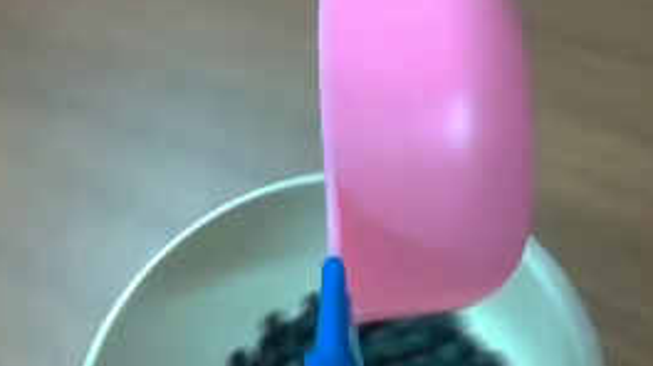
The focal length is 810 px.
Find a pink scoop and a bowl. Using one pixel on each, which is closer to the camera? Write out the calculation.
Pink scoop: at (426, 124), depth ≈ 12.3 cm
Bowl: at (233, 270), depth ≈ 30.4 cm
Depths: 12.3 < 30.4
Closer to the camera: pink scoop
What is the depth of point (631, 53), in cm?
39.7
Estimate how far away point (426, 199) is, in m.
0.13
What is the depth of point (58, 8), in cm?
51.3
